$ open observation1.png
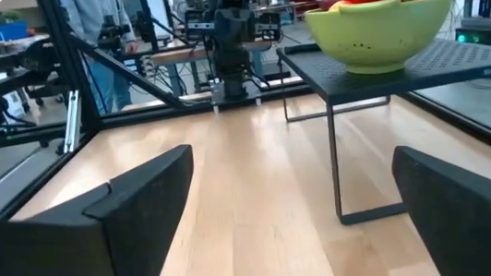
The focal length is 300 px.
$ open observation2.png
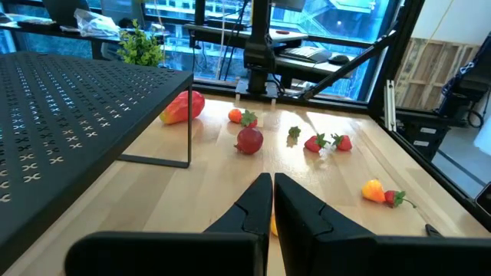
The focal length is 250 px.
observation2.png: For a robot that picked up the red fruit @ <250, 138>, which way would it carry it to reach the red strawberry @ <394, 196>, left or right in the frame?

right

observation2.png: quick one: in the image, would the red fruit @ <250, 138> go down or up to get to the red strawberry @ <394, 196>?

down

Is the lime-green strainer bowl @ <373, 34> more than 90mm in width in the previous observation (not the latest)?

yes

